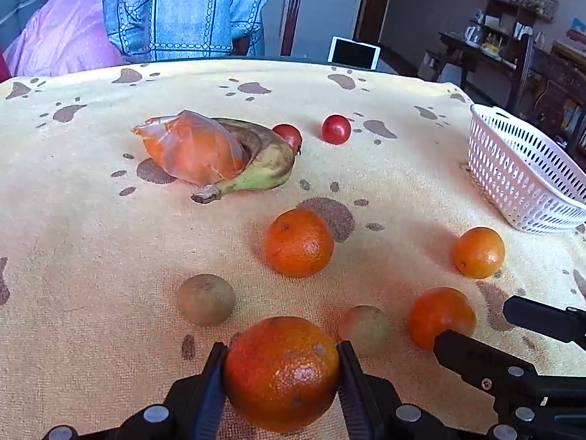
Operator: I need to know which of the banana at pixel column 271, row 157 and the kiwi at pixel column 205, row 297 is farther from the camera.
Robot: banana
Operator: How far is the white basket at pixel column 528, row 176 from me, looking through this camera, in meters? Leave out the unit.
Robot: 0.218
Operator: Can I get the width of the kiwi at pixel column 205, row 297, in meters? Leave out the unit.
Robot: 0.029
